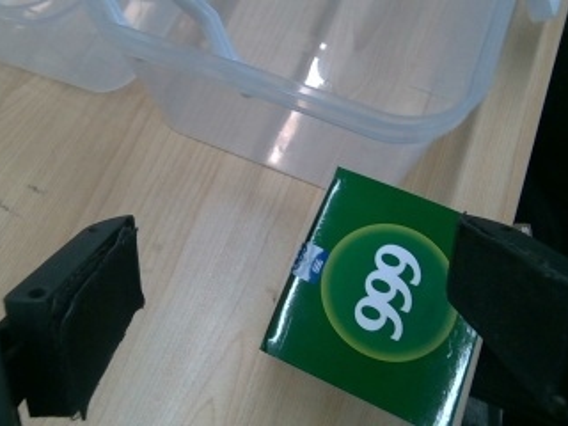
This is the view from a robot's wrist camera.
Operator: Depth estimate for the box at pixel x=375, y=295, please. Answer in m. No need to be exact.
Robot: 0.16
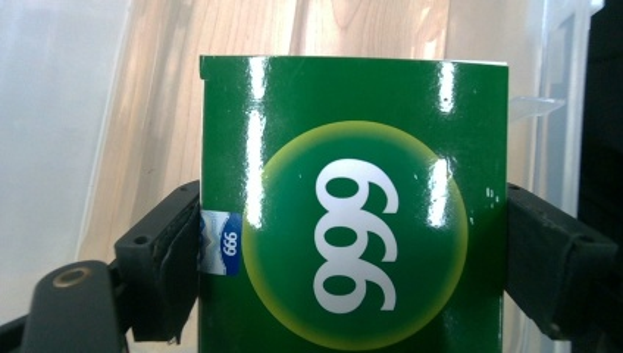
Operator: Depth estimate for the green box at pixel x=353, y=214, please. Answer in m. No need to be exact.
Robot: 0.07
